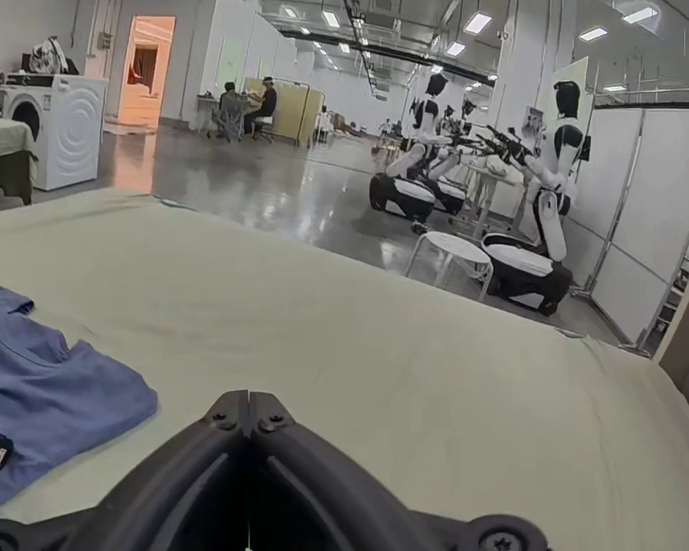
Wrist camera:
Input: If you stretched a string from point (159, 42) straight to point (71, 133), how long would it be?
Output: 5.86 m
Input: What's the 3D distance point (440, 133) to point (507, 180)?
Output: 0.86 m
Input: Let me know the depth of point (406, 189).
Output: 3.79 m
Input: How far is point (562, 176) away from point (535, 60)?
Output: 4.27 m
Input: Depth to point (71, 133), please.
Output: 1.94 m
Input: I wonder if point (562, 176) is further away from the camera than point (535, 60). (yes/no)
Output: No
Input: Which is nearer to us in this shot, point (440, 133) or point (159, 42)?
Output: Point (440, 133)
